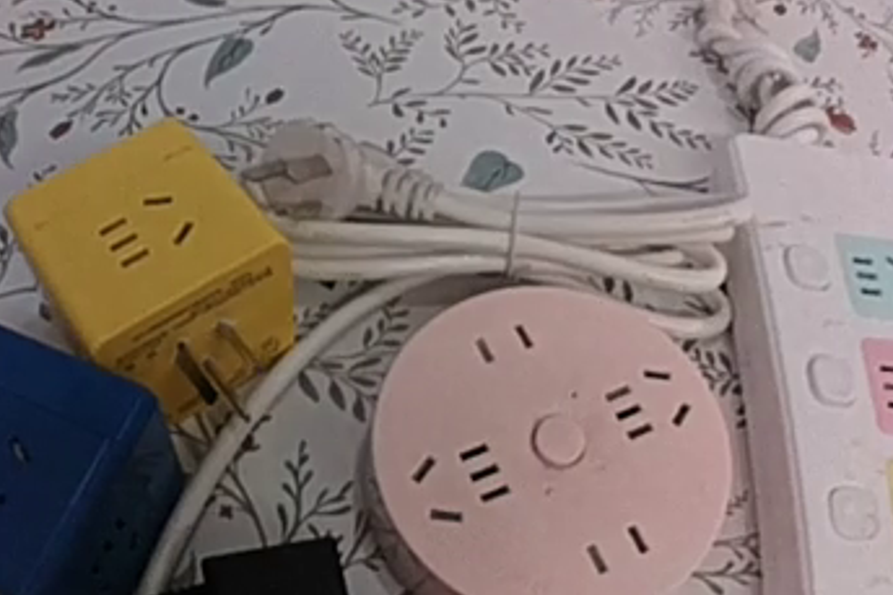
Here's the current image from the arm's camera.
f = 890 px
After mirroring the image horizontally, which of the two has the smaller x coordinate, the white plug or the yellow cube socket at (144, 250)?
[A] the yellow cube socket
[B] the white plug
B

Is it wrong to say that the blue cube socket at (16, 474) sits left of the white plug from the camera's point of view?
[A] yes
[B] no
B

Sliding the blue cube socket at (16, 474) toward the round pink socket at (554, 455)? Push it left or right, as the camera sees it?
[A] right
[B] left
A

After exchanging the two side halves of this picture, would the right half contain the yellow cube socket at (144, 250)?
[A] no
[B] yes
B

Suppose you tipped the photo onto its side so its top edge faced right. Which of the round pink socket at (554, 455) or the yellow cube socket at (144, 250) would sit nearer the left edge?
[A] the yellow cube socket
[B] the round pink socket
B

